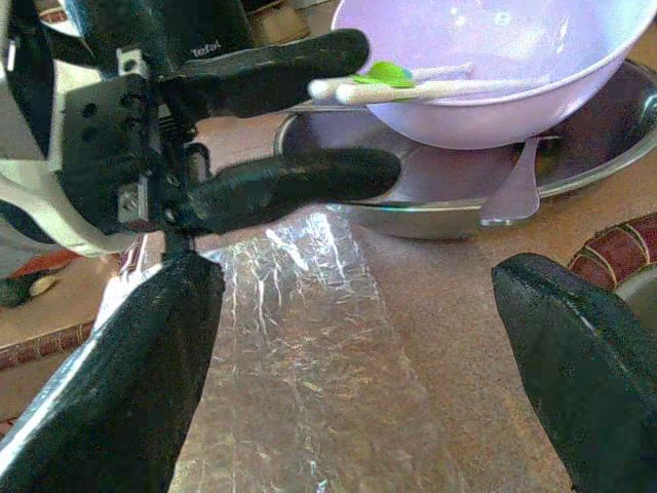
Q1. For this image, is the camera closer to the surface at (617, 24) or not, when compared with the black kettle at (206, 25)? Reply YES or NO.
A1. YES

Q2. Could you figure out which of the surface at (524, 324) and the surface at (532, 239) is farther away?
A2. the surface at (532, 239)

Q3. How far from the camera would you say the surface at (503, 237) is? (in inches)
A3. 6.7 inches

